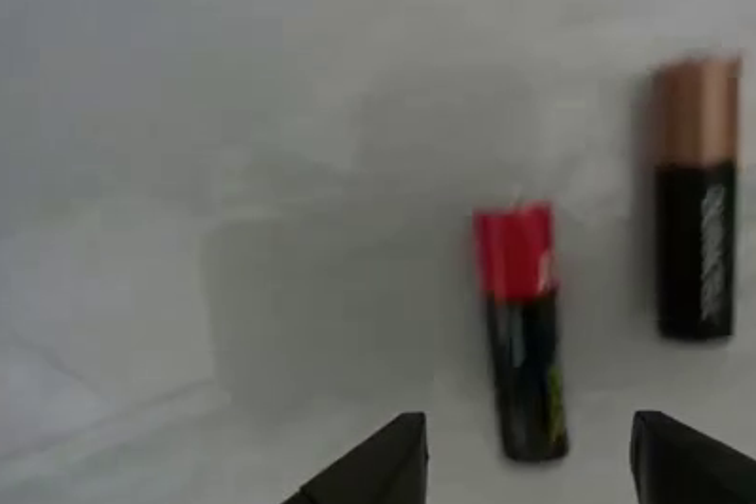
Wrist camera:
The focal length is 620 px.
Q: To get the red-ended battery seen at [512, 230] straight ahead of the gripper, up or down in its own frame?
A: up
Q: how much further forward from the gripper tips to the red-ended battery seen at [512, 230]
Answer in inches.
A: 0.7
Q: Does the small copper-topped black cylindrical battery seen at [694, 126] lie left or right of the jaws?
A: right
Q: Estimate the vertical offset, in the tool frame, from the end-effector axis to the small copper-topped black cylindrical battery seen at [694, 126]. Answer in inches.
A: 2.1 up
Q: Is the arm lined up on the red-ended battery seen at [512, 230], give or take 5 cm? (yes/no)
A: yes
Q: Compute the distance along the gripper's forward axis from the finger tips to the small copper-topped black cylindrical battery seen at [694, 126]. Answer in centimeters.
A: 2.1
